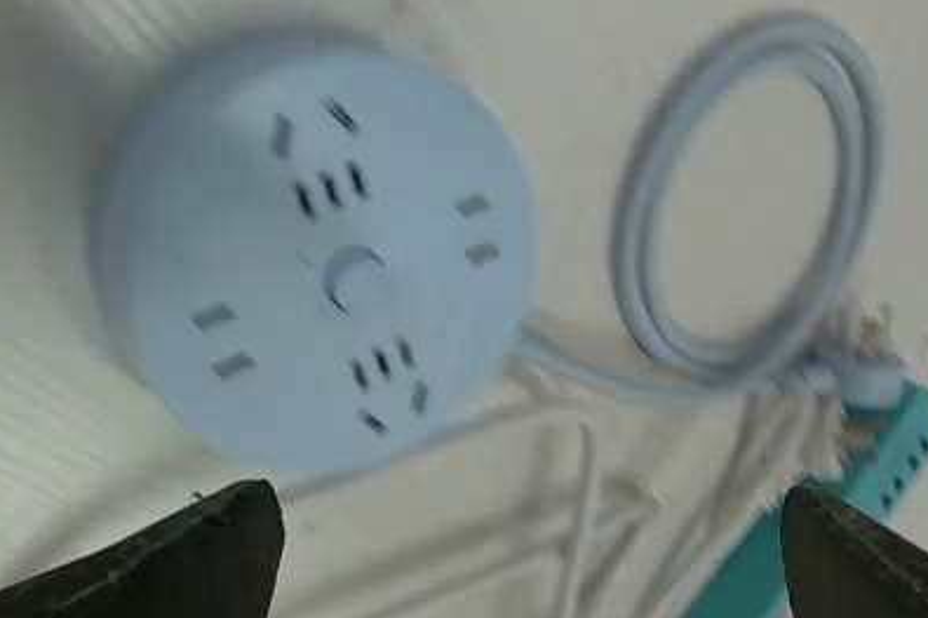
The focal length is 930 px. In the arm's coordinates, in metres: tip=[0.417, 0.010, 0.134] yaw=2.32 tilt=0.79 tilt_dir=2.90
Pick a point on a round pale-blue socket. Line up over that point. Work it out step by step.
Round pale-blue socket: at (315, 250)
Going straight down, the gripper lands at: (295, 341)
Gap right in the picture ~ 0.007 m
Gap up in the picture ~ 0.019 m
Picture right, in the arm's axes = (cos(yaw), sin(yaw)) = (cos(2.32), sin(2.32)) = (-0.681, 0.732)
Picture up, in the arm's axes = (-sin(yaw), cos(yaw)) = (-0.732, -0.681)
Move = gap right * picture right + gap up * picture up = 0.007 * (-0.681, 0.732) + 0.019 * (-0.732, -0.681) = (-0.019, -0.008) m
New position = tip + move = (0.417, 0.010) + (-0.019, -0.008) = (0.398, 0.002) m
Distance to move = sqrt((-0.019)**2 + (-0.008)**2) = 0.021 m
Lined up already (within 0.02 m)? 0.021 >= 0.02, so no
